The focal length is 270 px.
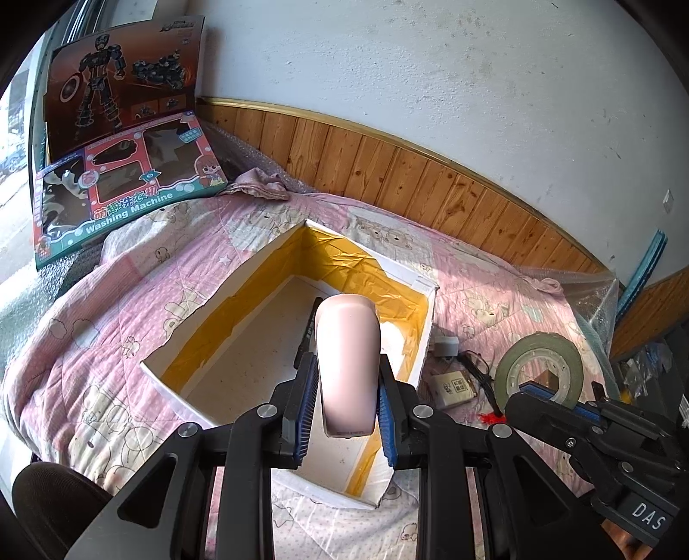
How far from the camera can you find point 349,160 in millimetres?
658

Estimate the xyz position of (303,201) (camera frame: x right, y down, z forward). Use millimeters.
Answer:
(-111, -246, 687)

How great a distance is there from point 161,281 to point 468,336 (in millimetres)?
588

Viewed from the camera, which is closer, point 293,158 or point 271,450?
point 271,450

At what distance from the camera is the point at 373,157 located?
0.64m

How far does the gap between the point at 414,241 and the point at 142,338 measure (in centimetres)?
66.1

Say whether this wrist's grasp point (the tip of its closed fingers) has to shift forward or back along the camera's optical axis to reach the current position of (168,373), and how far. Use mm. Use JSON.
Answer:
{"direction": "forward", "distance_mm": 84}

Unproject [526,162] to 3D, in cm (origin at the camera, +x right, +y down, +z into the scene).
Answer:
(52.2, -37.1, 55.8)

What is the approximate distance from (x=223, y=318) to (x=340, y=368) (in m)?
0.25

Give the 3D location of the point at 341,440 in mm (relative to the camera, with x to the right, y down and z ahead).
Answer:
(-4, 184, 292)

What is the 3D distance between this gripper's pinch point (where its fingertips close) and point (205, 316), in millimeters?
194

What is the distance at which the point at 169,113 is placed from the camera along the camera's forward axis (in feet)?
1.55

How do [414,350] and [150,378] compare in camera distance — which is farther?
[414,350]

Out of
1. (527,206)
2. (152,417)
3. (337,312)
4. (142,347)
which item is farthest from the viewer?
(527,206)

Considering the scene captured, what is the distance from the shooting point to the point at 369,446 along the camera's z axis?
273 mm

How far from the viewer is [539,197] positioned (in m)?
0.61

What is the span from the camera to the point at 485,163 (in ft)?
1.96

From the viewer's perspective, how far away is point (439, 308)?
52.7 centimetres

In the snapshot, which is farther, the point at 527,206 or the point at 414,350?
the point at 527,206

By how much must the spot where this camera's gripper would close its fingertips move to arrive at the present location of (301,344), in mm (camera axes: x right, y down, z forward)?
(-60, 40, 234)

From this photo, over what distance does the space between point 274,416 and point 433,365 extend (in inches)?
15.40

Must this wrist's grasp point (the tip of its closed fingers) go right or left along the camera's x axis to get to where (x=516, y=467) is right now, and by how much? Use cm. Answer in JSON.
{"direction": "right", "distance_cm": 5.0}

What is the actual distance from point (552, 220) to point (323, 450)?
2.983ft

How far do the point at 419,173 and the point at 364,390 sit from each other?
693mm

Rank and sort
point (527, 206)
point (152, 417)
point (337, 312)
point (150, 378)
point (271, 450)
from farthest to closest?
1. point (527, 206)
2. point (152, 417)
3. point (150, 378)
4. point (337, 312)
5. point (271, 450)

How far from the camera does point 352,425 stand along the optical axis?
97 mm

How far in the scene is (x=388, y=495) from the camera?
0.25 metres
